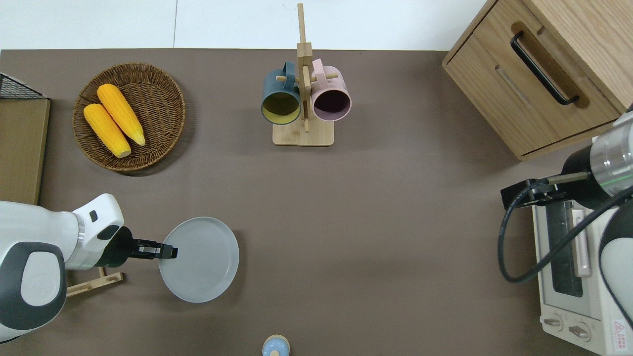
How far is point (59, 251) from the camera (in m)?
0.476
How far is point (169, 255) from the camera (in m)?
0.706
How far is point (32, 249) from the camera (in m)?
0.442
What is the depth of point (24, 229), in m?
0.453
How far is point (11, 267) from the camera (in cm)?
41.8
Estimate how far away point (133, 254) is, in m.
0.628
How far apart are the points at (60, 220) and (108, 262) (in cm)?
11.1
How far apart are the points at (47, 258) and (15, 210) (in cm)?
7.6
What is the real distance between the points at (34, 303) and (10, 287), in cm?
3.4
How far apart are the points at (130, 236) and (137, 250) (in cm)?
2.9
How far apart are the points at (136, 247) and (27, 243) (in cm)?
17.8
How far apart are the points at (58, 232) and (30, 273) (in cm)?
7.8
